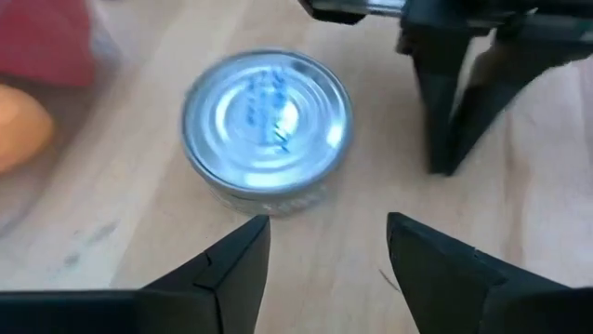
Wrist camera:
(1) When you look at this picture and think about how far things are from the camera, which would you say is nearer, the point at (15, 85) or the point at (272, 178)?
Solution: point at (272, 178)
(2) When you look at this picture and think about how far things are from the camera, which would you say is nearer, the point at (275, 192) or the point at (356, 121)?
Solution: point at (275, 192)
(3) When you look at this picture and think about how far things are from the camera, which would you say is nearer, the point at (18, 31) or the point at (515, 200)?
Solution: point at (18, 31)
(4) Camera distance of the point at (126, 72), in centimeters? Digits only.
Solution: 19.7
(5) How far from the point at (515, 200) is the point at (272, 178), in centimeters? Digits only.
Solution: 13.4
